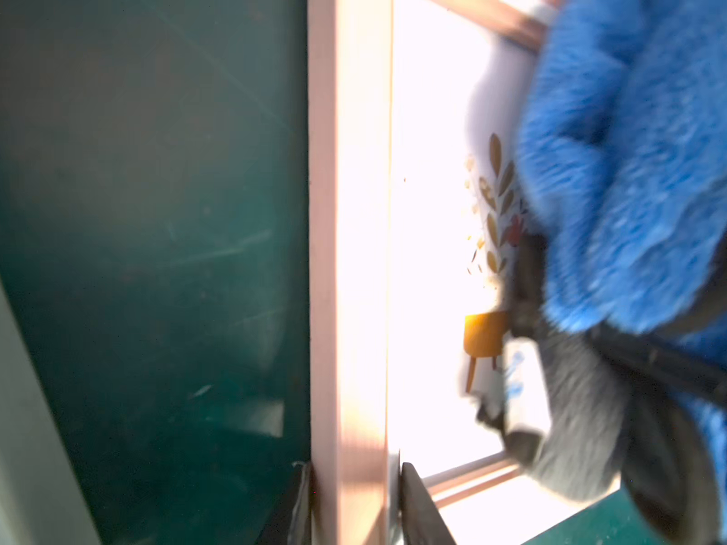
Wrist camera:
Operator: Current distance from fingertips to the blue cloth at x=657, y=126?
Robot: 0.109 m
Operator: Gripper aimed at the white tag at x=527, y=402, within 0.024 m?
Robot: no
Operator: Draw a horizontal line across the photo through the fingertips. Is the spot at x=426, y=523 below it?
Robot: yes
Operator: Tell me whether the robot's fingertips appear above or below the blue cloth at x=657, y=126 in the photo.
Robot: below
